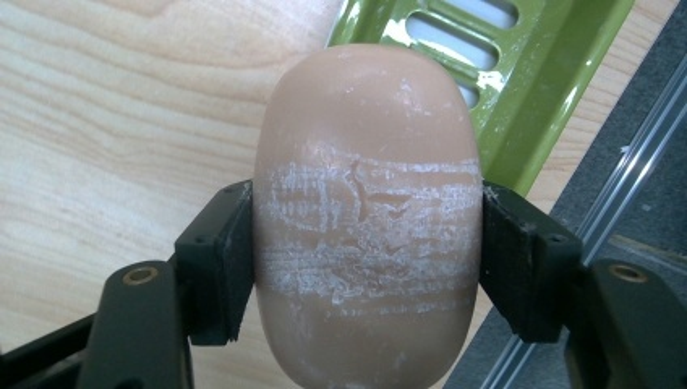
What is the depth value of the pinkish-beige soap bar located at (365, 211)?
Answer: 6.7 centimeters
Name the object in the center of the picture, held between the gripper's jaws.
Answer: a pinkish-beige bar of soap
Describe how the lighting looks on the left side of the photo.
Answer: bright and fairly even
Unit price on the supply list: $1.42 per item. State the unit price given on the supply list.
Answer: The unit price is $1.42 per item.
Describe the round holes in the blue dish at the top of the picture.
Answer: The dish is green rather than blue, and its openings are elongated slots.
